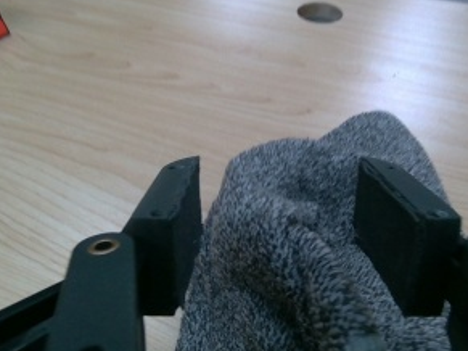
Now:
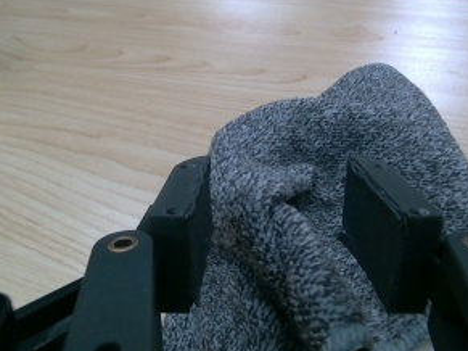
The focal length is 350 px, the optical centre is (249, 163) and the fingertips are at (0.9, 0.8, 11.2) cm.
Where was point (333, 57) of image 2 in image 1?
[336, 94]
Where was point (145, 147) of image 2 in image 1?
[152, 166]
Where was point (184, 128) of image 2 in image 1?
[191, 150]
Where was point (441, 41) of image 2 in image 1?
[434, 89]
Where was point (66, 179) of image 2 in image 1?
[71, 191]
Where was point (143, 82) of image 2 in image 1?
[151, 99]
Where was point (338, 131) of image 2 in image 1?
[343, 176]
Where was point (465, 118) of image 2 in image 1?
[454, 167]
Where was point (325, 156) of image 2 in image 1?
[328, 199]
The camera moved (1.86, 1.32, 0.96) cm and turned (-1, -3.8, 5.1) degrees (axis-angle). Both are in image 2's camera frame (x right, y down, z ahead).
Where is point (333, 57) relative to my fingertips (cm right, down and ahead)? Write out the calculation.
Same point in image 1: (336, 94)
Lens distortion: small
Corrected for the turn = (336, 94) rotated by (1, 3.8, -5.1) degrees = (354, 78)
Parallax in x = 354 - 333 = 21 px
Pixels from centre = 354 - 249 = 105 px
Depth = (focal length * move right - pixels from centre * move ahead) / parallax = (350 * 1.86 - 105 * 0.96) / 21 = (651 - 100.8) / 21 = 550.2 / 21 = 26.2 cm
Right of the camera = (x - centre x) * depth / focal length = (333 - 249) * 26.2 / 350 = 6.3 cm
Down from the camera = (y - centre y) * depth / focal length = (57 - 163) * 26.2 / 350 = -7.9 cm
From the fingertips = (right, down, depth) - fingertips = (6.3, -7.9, 26.2) - (0.9, 0.8, 11.2) = (5.4, -8.7, 15.0) cm
Would the fingertips close on that exact spot? no
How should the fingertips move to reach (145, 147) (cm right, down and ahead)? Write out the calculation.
Same point in image 1: (152, 166)
Lens distortion: small
Corrected for the turn = (152, 166) rotated by (1, 3.8, -5.1) degrees = (177, 167)
Parallax in x = 177 - 145 = 32 px
Pixels from centre = 177 - 249 = -72 px
Depth = (focal length * move right - pixels from centre * move ahead) / parallax = (350 * 1.86 - (-72) * 0.96) / 32 = (651 - (-69.12)) / 32 = 720.12 / 32 = 22.5 cm
Right of the camera = (x - centre x) * depth / focal length = (145 - 249) * 22.5 / 350 = -6.7 cm
Down from the camera = (y - centre y) * depth / focal length = (147 - 163) * 22.5 / 350 = -1.0 cm
From the fingertips = (right, down, depth) - fingertips = (-6.7, -1.0, 22.5) - (0.9, 0.8, 11.2) = (-7.6, -1.8, 11.3) cm
Would the fingertips close on that exact spot? no
